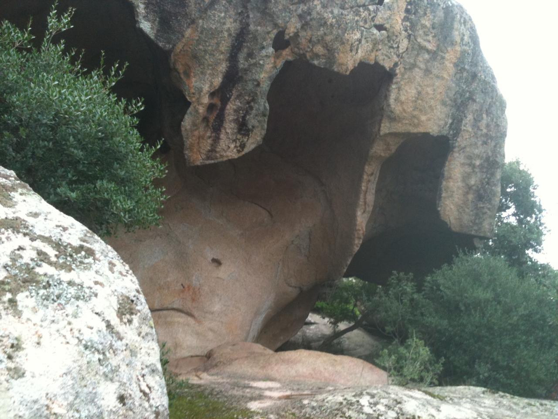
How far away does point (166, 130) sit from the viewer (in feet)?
25.2

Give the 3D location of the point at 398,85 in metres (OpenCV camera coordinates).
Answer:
(1.74, -1.81, 8.30)

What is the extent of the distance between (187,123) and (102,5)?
195cm

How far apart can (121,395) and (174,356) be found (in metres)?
5.56

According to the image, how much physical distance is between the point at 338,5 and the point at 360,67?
1345 millimetres

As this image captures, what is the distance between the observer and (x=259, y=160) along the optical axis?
983cm

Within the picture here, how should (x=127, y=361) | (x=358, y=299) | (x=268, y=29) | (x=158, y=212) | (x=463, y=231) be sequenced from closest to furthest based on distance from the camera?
(x=127, y=361), (x=268, y=29), (x=158, y=212), (x=463, y=231), (x=358, y=299)

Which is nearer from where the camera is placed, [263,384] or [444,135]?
[263,384]

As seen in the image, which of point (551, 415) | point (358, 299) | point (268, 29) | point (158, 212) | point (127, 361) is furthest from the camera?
point (358, 299)

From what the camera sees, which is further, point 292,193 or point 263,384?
point 292,193

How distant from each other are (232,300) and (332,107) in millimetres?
3516

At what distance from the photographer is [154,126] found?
329 inches

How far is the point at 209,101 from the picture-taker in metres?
6.93

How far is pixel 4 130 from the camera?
5004 mm

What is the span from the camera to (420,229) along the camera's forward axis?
11422mm

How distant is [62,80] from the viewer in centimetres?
543

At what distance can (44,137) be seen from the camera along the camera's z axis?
16.7 ft

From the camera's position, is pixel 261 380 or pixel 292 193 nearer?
pixel 261 380

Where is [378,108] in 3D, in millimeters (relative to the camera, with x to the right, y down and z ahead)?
(1494, -1513, 8516)

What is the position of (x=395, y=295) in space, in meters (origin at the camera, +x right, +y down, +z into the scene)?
(2.31, 1.71, 11.27)

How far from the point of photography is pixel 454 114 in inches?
357

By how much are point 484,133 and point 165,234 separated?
5586mm

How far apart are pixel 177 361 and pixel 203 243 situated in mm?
2030
